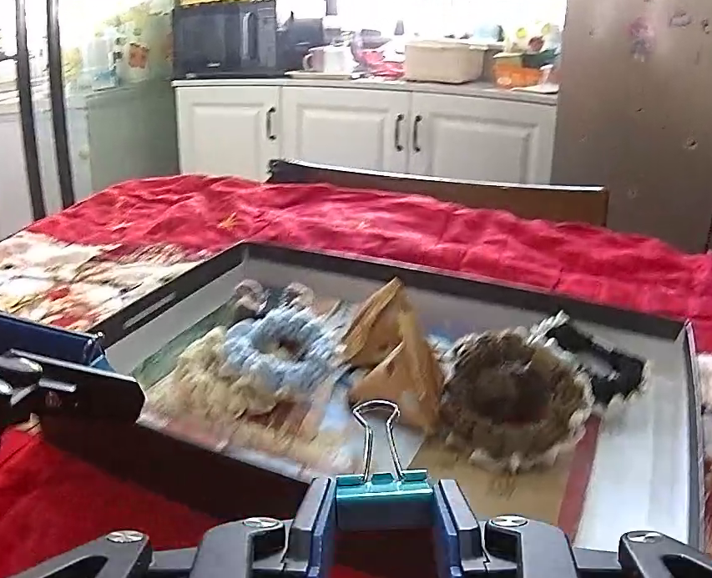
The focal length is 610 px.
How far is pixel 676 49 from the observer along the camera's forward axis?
114.9 cm

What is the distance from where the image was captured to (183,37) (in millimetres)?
2073

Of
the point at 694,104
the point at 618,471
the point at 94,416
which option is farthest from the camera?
the point at 694,104

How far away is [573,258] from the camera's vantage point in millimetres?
532

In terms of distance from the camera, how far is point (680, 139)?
121.6cm

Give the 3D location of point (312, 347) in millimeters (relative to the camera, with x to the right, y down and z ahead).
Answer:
(-23, 31, 331)

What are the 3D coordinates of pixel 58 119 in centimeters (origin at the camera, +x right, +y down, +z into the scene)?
(-95.2, -55.6, 178.2)

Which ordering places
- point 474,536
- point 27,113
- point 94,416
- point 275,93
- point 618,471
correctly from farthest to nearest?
point 275,93, point 27,113, point 618,471, point 94,416, point 474,536

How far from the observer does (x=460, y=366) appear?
0.307 metres

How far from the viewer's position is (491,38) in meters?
1.894

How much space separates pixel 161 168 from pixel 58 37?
0.736 meters

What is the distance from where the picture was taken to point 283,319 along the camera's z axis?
0.349 m

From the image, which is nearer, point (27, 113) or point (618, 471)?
point (618, 471)

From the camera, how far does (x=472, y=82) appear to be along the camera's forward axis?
6.131 feet

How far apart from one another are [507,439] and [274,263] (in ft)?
0.789

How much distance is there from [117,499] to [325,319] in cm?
19.2

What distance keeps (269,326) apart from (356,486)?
21.2 cm

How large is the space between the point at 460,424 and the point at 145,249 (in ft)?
1.236

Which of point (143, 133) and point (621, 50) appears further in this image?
point (143, 133)

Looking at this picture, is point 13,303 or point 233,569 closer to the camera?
point 233,569

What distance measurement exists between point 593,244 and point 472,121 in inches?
50.81

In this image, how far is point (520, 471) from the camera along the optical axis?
27.4 centimetres

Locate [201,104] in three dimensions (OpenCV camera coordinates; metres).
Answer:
(-0.552, -0.664, 2.117)
